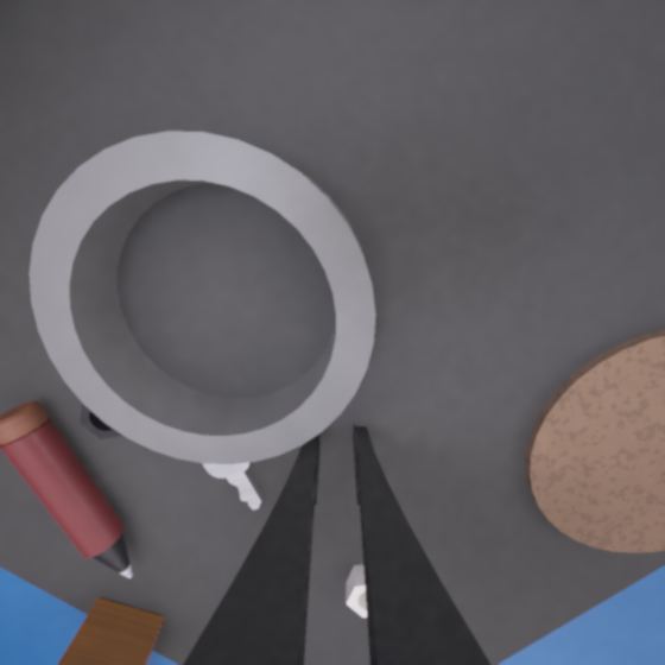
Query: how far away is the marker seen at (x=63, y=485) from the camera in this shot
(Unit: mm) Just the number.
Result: 143
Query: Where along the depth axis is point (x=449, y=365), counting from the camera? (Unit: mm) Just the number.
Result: 137
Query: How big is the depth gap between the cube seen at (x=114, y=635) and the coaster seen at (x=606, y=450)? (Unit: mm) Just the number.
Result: 28
